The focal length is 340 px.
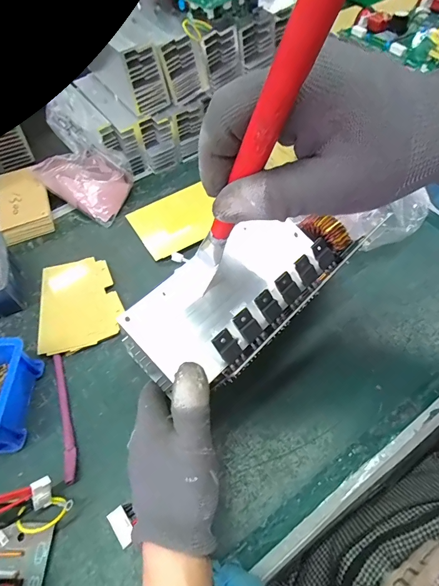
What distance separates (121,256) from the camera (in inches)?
17.74

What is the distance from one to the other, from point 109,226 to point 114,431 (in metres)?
0.281

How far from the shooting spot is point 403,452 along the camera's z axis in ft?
1.015

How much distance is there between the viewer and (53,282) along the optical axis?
16.56 inches

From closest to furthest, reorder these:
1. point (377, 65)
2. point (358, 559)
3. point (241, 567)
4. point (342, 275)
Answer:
point (377, 65), point (241, 567), point (358, 559), point (342, 275)

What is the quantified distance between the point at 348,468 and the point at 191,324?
197 mm

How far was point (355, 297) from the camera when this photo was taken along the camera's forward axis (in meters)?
0.404

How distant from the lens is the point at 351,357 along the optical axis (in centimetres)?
36.7

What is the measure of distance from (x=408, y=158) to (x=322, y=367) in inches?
10.21

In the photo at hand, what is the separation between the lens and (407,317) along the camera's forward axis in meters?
0.389

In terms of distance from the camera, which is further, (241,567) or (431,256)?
(431,256)

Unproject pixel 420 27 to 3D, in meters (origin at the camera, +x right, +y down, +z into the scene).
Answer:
(0.326, -0.431, 0.557)

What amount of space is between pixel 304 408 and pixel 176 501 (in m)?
0.165

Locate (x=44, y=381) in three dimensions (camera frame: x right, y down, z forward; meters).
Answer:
(-0.186, 0.094, 0.365)

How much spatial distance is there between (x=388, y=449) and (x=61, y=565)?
29.4 centimetres

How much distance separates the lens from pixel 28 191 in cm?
49.9

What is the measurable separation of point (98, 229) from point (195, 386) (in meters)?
0.342

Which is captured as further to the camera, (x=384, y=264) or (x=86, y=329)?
(x=384, y=264)

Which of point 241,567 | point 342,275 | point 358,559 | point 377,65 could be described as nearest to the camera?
point 377,65

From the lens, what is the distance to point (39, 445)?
0.332m

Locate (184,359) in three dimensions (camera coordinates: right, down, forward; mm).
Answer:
(-26, 48, 249)

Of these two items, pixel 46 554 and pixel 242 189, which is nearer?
pixel 242 189

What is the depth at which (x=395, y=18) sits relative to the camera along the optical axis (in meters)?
0.530
